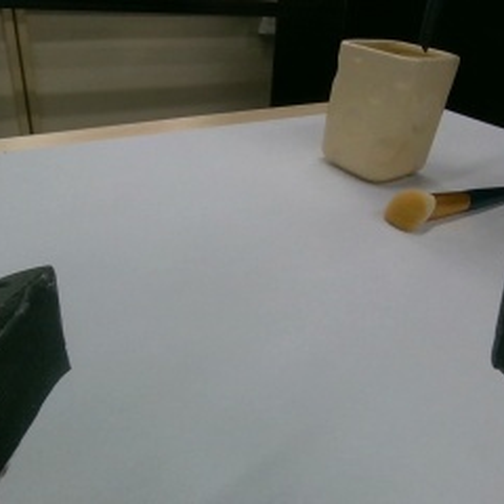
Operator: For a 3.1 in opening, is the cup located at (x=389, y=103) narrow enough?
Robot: nope
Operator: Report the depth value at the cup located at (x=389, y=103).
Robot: That's 0.372 m.
